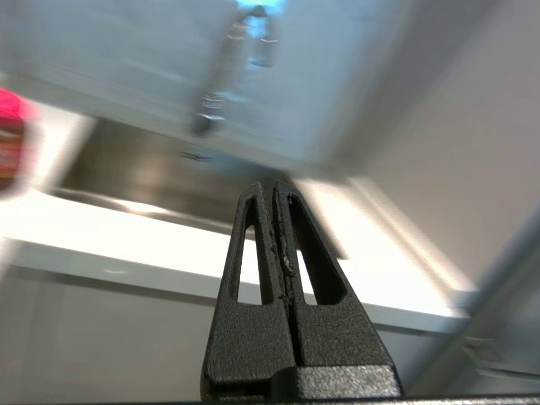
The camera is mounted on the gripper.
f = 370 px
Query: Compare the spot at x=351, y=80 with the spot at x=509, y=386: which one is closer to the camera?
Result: spot at x=509, y=386
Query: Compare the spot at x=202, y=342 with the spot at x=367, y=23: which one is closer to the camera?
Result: spot at x=202, y=342
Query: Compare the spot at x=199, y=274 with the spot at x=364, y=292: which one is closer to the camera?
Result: spot at x=199, y=274
